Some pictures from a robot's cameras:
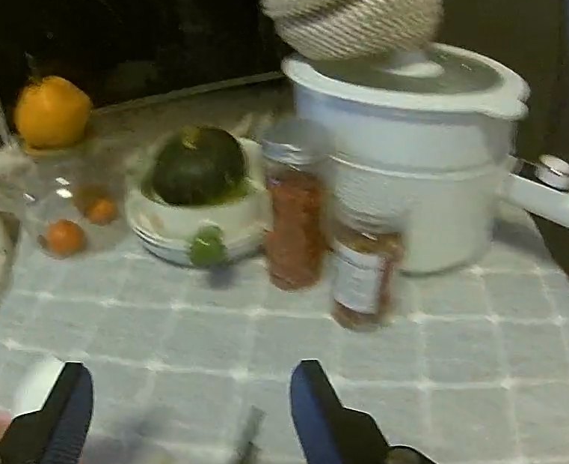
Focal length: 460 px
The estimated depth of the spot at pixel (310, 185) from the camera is 37.7 centimeters.
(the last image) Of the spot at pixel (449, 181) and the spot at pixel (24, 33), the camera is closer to the spot at pixel (449, 181).
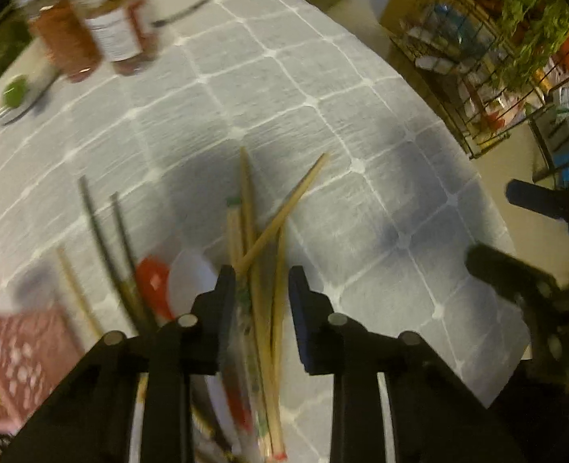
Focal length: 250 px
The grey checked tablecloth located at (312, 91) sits 19.9 centimeters from the camera.
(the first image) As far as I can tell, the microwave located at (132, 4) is 46.8 centimeters from the camera.
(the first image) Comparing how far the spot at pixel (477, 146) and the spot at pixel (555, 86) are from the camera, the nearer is the spot at pixel (477, 146).
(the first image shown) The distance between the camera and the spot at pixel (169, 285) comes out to 43.8 centimeters.
